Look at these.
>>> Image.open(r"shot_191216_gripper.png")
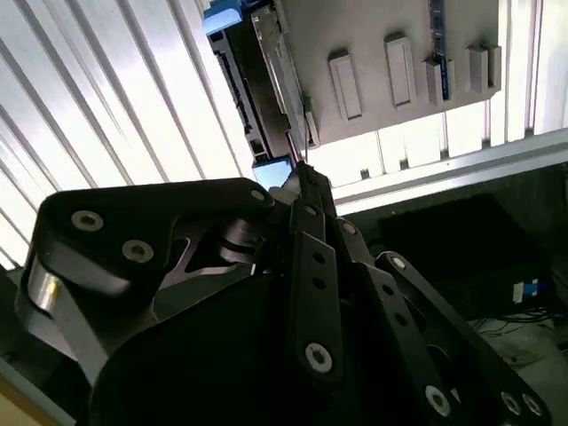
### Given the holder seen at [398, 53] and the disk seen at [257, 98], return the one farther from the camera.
holder

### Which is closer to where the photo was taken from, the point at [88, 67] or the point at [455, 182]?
point at [88, 67]

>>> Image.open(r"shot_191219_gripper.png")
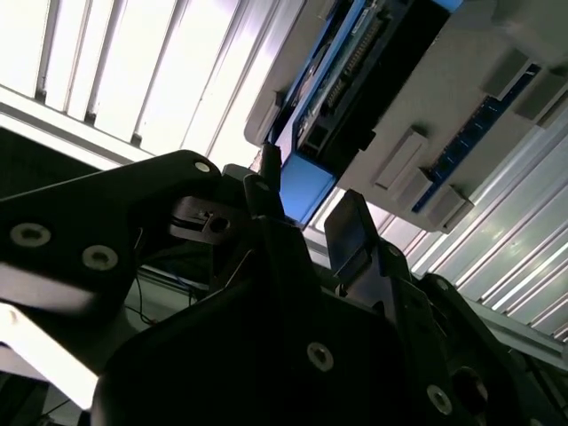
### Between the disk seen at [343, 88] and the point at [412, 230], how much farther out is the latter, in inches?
8.5

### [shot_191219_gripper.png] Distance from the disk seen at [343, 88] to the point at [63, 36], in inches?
9.5

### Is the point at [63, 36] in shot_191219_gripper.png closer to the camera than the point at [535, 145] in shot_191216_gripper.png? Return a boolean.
true

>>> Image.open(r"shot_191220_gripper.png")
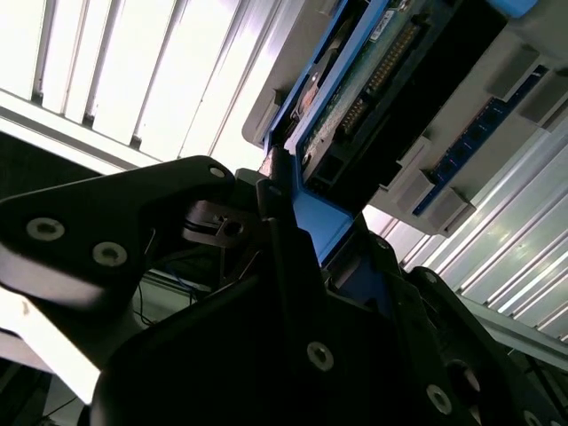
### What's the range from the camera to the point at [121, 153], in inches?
11.7

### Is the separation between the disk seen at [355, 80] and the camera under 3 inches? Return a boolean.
false

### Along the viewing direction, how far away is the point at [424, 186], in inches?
11.1

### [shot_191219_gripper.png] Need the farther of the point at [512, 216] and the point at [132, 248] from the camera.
point at [512, 216]

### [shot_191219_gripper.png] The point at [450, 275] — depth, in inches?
14.7

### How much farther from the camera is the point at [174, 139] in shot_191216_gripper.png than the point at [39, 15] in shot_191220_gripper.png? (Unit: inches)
4.0

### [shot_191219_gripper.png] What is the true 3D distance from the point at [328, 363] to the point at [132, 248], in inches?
1.8

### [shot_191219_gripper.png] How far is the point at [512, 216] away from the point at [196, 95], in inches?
12.2

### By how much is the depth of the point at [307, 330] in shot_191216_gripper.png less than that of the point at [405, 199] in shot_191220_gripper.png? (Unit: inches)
9.1

